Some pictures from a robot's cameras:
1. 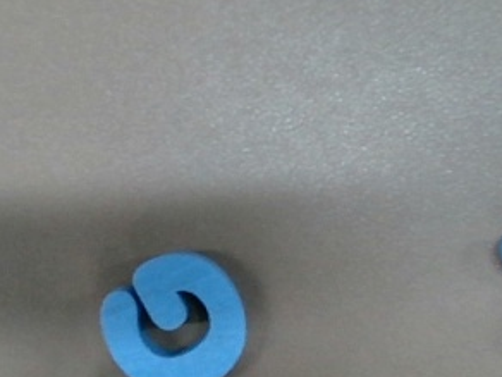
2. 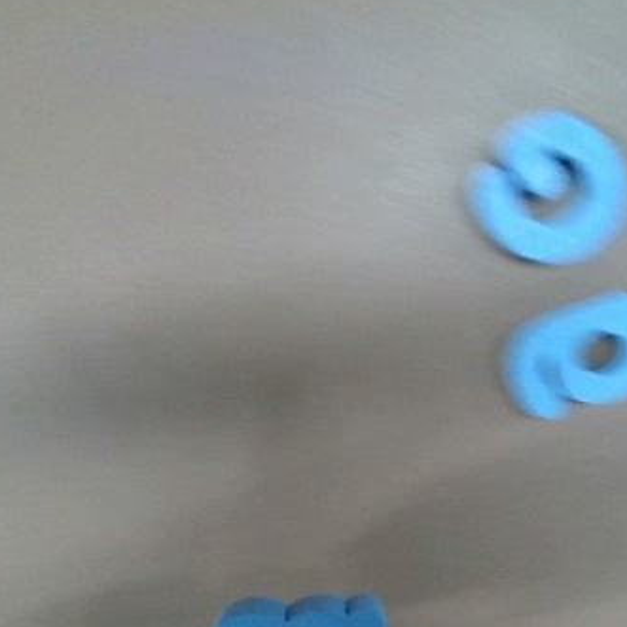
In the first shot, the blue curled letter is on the left.
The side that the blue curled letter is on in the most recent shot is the right.
